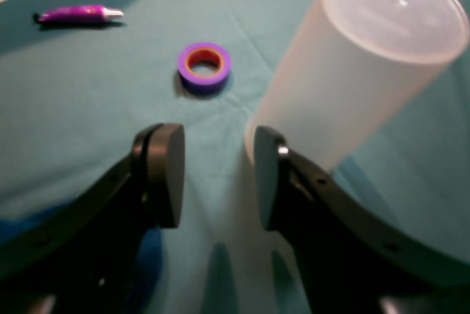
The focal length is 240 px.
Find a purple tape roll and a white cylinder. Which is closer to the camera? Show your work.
Purple tape roll: pixel (202, 85), depth ≈ 21.0 cm
White cylinder: pixel (376, 43), depth ≈ 9.1 cm
Compare the depths: 9.1 < 21.0
Answer: white cylinder
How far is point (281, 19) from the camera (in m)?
0.269
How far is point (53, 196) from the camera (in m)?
0.185
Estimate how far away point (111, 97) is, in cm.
22.1
